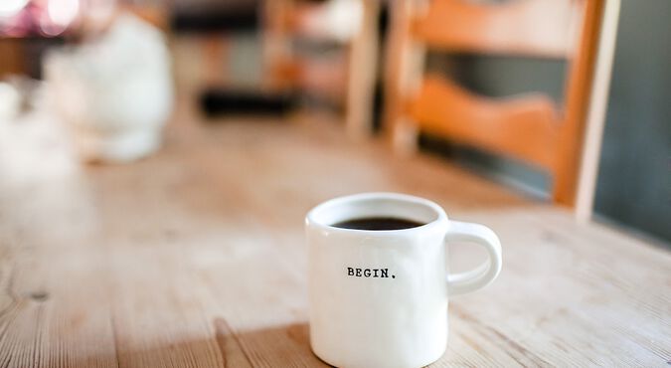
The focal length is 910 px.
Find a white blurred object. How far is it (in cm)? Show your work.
Pixel: (113, 91)
Opposite edges: (103, 160), (127, 15)
Apparent size = sqrt((127 - 103)^2 + (160 - 15)^2) = 147 px
Physical size ≈ 18.8 cm
Distance = focal length * physical size / apparent size = 910 * 18.8 / 147 = 116.4 cm
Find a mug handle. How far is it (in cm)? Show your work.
Pixel: (481, 270)
Opposite edges: (472, 290), (476, 224)
Apparent size = sqrt((476 - 472)^2 + (290 - 224)^2) = 66 px
Physical size ≈ 4.2 cm
Distance = focal length * physical size / apparent size = 910 * 4.2 / 66 = 57.9 cm
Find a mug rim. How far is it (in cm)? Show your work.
Pixel: (377, 195)
Opposite edges: (307, 213), (444, 212)
Apparent size = sqrt((444 - 307)^2 + (213 - 212)^2) = 137 px
Physical size ≈ 8.7 cm
Distance = focal length * physical size / apparent size = 910 * 8.7 / 137 = 57.8 cm
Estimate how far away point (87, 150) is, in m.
1.182
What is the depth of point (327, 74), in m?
1.563
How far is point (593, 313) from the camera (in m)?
0.646
